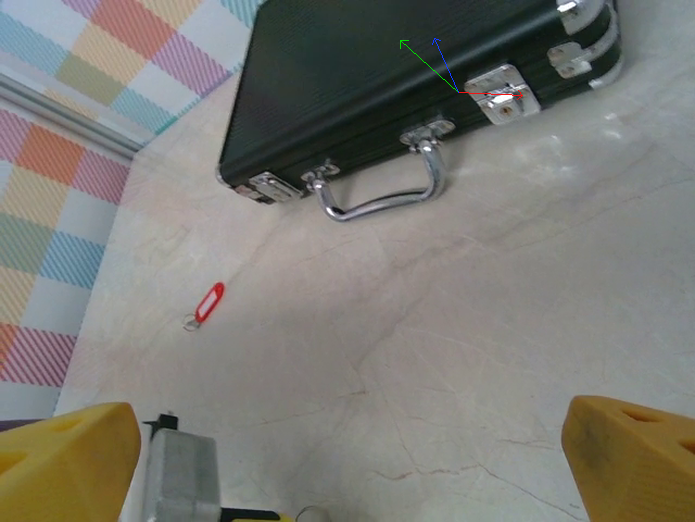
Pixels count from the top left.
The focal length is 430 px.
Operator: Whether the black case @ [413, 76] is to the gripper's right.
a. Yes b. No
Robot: a. Yes
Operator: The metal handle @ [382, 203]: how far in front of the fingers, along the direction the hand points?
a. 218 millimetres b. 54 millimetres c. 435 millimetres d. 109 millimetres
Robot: a. 218 millimetres
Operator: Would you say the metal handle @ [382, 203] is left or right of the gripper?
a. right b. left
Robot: a. right
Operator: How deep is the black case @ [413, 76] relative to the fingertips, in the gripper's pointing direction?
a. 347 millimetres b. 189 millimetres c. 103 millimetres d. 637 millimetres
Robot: b. 189 millimetres
